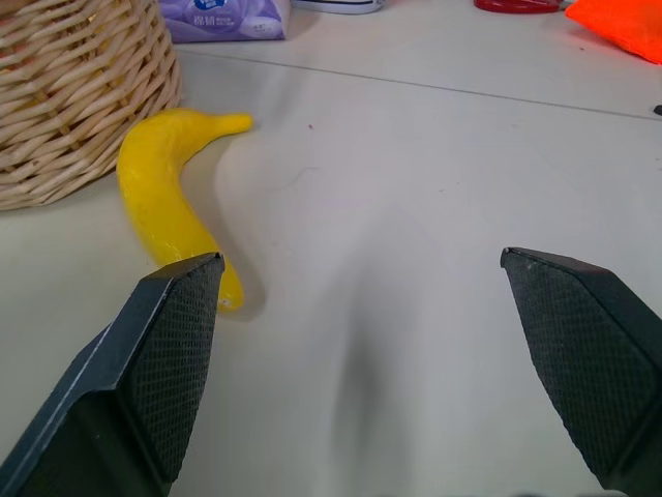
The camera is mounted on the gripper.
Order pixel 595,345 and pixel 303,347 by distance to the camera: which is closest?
pixel 595,345
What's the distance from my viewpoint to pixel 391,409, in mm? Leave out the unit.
141
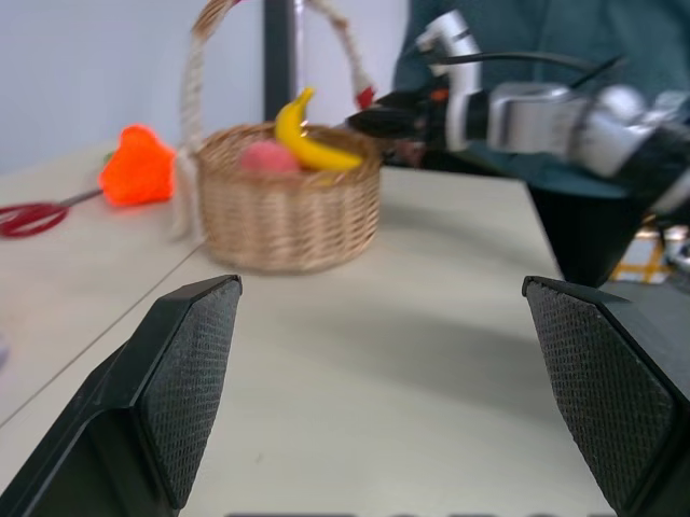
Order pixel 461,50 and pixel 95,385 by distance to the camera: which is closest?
pixel 95,385
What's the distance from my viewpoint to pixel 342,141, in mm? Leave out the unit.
494
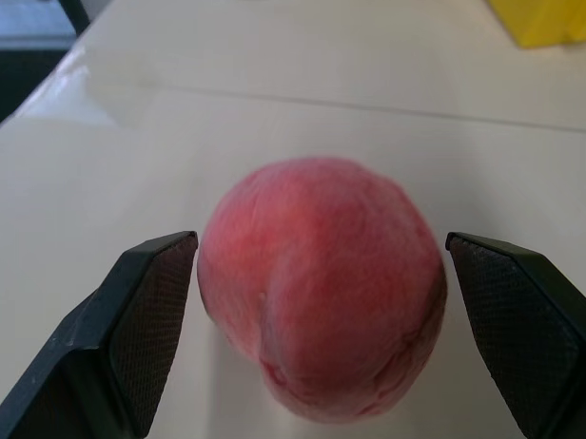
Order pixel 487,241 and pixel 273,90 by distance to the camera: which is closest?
pixel 487,241
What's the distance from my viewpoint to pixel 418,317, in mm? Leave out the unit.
77
